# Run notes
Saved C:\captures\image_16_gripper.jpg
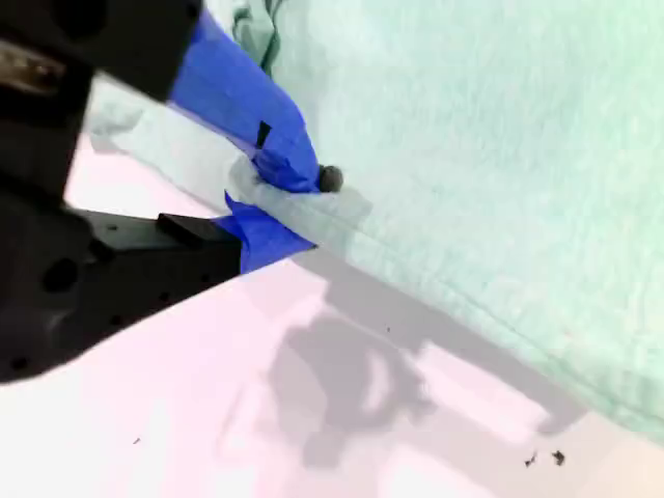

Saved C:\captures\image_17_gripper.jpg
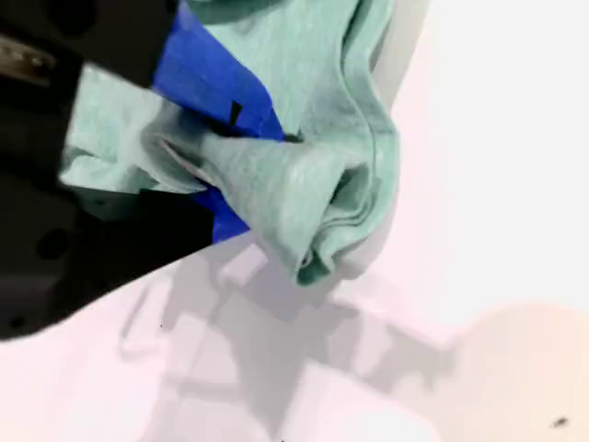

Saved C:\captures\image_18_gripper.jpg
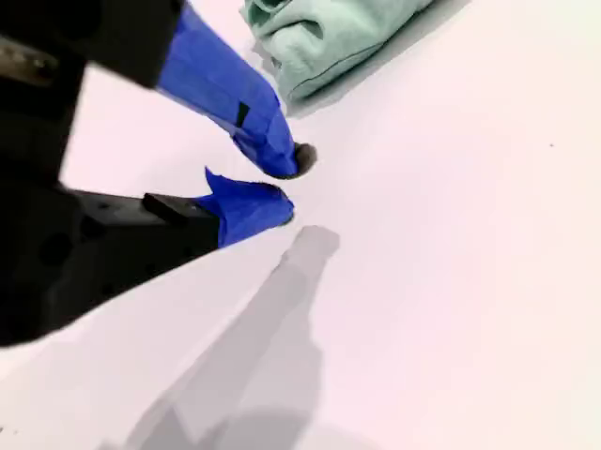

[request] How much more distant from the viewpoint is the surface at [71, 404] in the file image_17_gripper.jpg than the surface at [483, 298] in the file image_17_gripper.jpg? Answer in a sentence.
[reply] The depth of the surface at [71, 404] in the file image_17_gripper.jpg exceeds that of the surface at [483, 298] in the file image_17_gripper.jpg by 6.4 centimetres.
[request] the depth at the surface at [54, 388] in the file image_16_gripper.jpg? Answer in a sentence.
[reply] The camera's distance to the surface at [54, 388] in the file image_16_gripper.jpg comes out to 23.6 centimetres.
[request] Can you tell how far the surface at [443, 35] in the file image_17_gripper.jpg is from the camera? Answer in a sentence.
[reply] The z-distance from the camera to the surface at [443, 35] in the file image_17_gripper.jpg is 13.4 centimetres.
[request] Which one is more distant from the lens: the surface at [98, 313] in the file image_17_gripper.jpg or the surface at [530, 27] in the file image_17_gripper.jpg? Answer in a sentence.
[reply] Checking the surface at [98, 313] in the file image_17_gripper.jpg against the surface at [530, 27] in the file image_17_gripper.jpg, the farther from the camera turns out to be the surface at [98, 313] in the file image_17_gripper.jpg.
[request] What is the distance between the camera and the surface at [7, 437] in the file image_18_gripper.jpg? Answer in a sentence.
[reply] The surface at [7, 437] in the file image_18_gripper.jpg lies at roughly 16.7 centimetres from the camera.
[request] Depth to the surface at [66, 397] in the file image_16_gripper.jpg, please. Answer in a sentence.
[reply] The surface at [66, 397] in the file image_16_gripper.jpg appears at a camera distance of 22.9 centimetres.
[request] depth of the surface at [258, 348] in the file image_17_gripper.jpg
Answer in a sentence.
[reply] The image puts the surface at [258, 348] in the file image_17_gripper.jpg at a depth of 14.2 centimetres.
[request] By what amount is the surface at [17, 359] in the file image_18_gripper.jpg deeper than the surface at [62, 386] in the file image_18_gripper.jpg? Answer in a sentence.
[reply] Taking the surface at [62, 386] in the file image_18_gripper.jpg as the reference, the surface at [17, 359] in the file image_18_gripper.jpg is farther away by 2.9 centimetres.
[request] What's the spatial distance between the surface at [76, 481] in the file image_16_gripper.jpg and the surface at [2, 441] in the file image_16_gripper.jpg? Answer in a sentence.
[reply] distance from the surface at [76, 481] in the file image_16_gripper.jpg to the surface at [2, 441] in the file image_16_gripper.jpg is roughly 6.9 centimetres
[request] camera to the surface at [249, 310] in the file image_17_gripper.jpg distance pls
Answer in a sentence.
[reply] The range from the camera to the surface at [249, 310] in the file image_17_gripper.jpg is 14.6 centimetres.
